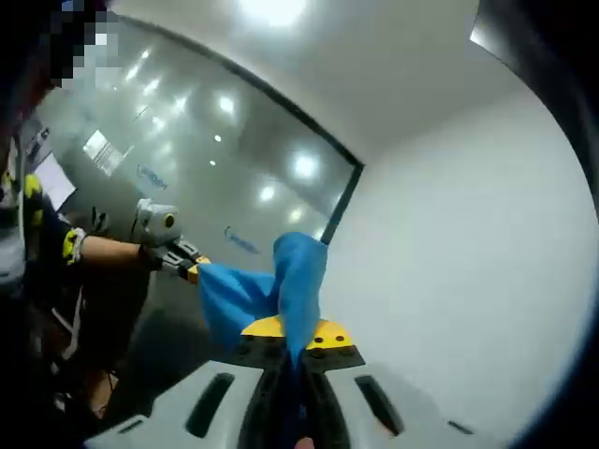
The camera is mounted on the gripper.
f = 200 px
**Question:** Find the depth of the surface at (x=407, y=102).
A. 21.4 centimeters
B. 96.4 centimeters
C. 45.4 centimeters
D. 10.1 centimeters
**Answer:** B

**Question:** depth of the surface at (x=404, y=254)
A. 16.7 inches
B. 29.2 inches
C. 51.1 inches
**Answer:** B

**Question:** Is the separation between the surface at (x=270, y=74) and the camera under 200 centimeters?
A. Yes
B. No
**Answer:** A

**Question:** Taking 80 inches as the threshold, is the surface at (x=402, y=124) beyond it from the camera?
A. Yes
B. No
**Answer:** B

